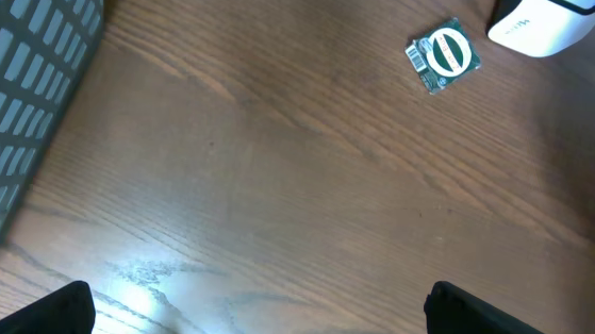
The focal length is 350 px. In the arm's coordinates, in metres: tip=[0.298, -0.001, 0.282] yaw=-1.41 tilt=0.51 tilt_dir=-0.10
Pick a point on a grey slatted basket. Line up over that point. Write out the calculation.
Grey slatted basket: at (6, 39)
Going straight down, the gripper lands at: (217, 219)
Offset right in the image ~ -0.139 m
Offset up in the image ~ 0.124 m
Image right, in the arm's axes = (cos(yaw), sin(yaw)) = (cos(-1.41), sin(-1.41)) = (0.160, -0.987)
Image up, in the arm's axes = (-sin(yaw), cos(yaw)) = (0.987, 0.160)
Move = offset right * image right + offset up * image up = -0.139 * (0.160, -0.987) + 0.124 * (0.987, 0.160) = (0.100, 0.157) m
New position = tip + move = (0.298, -0.001) + (0.100, 0.157) = (0.398, 0.156) m
Distance to move = sqrt(0.100**2 + 0.157**2) = 0.186 m
Already lined up (within 0.02 m)? 0.186 >= 0.02, so no
